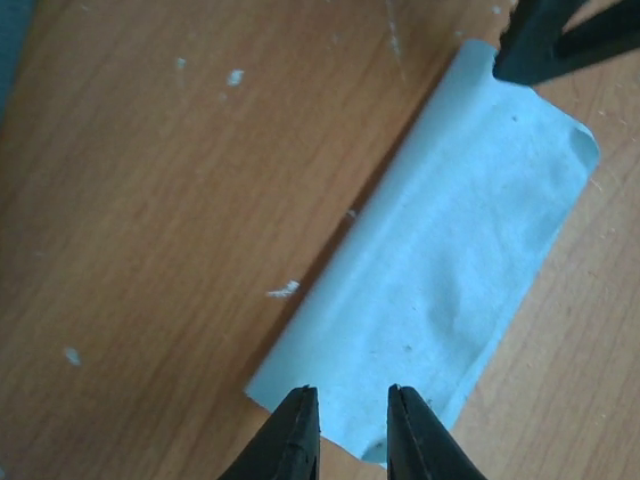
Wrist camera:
1. How long is it, the light-blue cloth located at (x=412, y=304) (millimeters)?
140 mm.
2. The light-blue cloth located at (x=412, y=304) less wide than 40 mm? Yes or no?
No.
3. Could you estimate how far the light-blue cloth located at (x=412, y=304) is from the camera (millimeters)?
152 mm.
